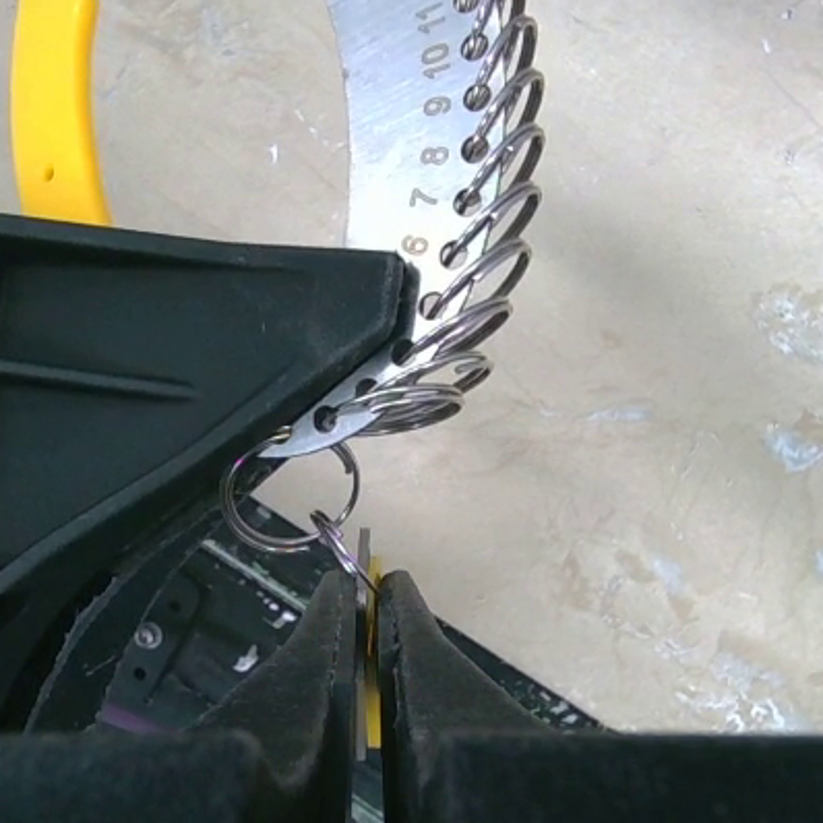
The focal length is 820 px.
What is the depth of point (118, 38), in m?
0.384
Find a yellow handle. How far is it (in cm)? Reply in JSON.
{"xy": [52, 133], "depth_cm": 14.7}
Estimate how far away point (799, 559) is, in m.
0.333
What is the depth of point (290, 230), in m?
0.373
